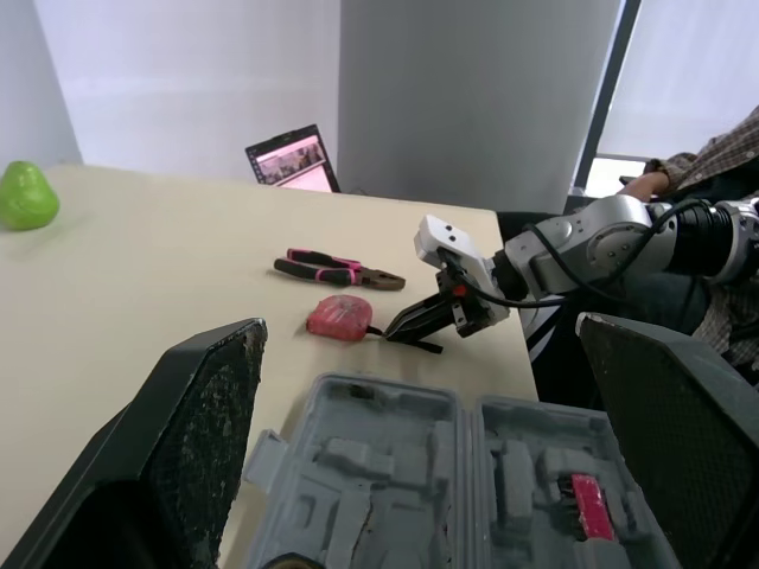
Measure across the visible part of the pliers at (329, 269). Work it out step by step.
Real size: about 14.7 cm
Endpoints: (277, 259), (404, 284)
Apparent size = sqrt((404 - 277)^2 + (284 - 259)^2) = 129 px
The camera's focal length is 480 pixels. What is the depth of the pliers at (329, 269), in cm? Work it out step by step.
Depth = focal length * real size / apparent size = 480 * 14.7 / 129 = 54.7 cm
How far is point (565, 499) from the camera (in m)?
0.296
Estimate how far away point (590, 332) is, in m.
0.096
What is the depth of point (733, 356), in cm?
86.1
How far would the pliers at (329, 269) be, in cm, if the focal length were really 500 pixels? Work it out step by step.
Depth = focal length * real size / apparent size = 500 * 14.7 / 129 = 57.0 cm
